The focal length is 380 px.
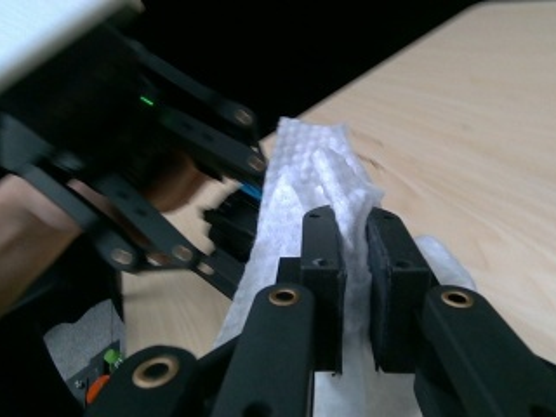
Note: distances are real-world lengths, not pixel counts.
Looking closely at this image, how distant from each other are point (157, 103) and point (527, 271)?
20.7 cm

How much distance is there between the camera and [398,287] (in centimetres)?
7.2

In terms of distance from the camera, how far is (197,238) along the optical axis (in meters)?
0.386

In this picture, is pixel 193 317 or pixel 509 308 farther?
pixel 193 317

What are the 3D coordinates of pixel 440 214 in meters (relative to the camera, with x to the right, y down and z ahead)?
(0.116, 0.004, 0.259)

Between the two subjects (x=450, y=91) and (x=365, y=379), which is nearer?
(x=365, y=379)

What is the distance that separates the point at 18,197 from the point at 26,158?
0.262 ft

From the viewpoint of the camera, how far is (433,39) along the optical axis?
1.656 feet

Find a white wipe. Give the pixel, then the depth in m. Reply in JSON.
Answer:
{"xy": [311, 174], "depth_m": 0.138}

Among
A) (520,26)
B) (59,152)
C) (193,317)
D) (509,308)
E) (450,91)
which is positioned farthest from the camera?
(520,26)

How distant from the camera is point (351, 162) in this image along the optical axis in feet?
0.457

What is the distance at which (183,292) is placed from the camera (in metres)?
0.332

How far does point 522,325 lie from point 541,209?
0.085m

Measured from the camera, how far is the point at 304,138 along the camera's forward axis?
165mm

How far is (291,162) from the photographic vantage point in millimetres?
156

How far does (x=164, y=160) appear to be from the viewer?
198mm

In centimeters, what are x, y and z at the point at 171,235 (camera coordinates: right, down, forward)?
(-4.1, 1.1, 15.1)

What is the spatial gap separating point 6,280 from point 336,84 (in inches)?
23.67
